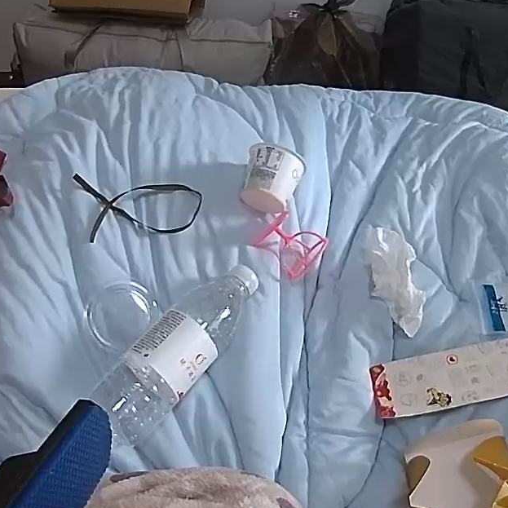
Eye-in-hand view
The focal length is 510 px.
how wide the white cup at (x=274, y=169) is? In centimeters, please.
5.5 cm
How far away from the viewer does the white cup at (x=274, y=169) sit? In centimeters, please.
52.8 cm
